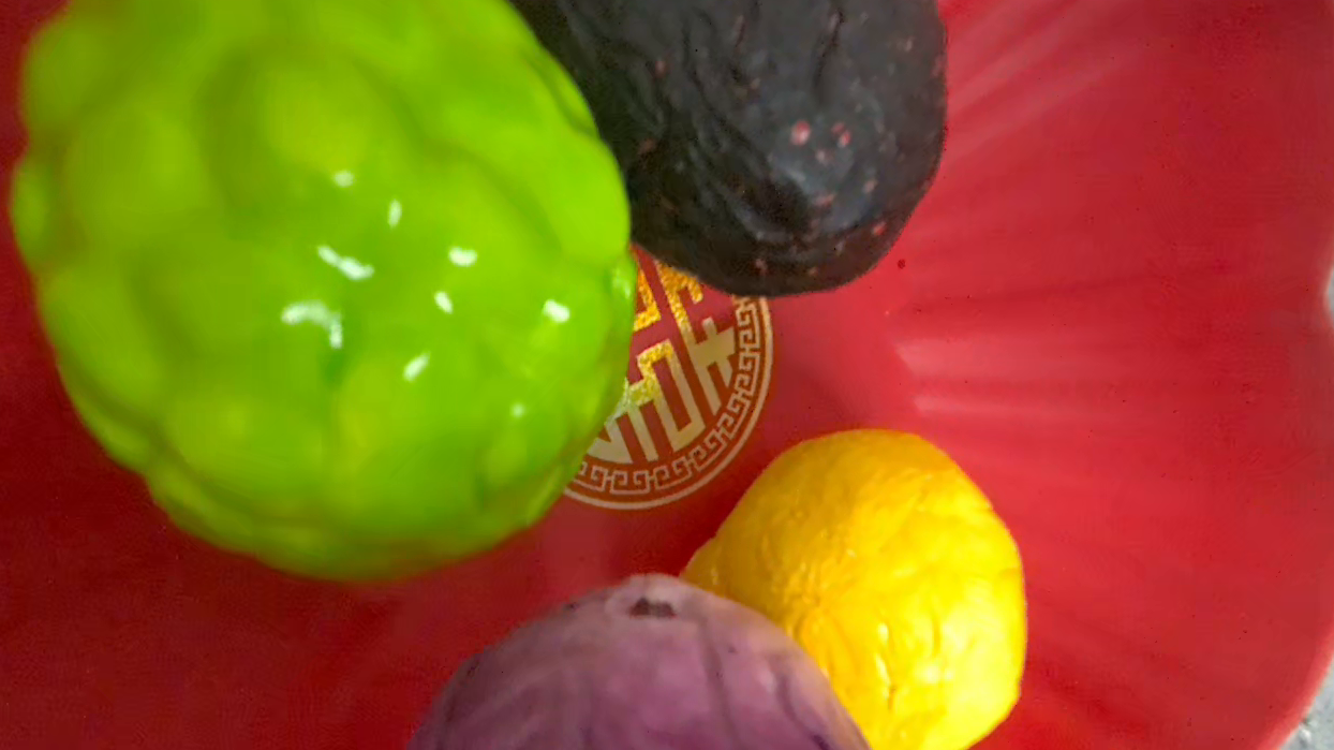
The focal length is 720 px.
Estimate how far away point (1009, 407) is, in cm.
15.5
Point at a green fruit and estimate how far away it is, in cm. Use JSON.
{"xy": [324, 205], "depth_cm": 6.1}
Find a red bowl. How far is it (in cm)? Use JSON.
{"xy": [16, 746], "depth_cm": 8.6}
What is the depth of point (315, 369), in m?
0.064
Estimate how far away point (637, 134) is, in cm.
9.8
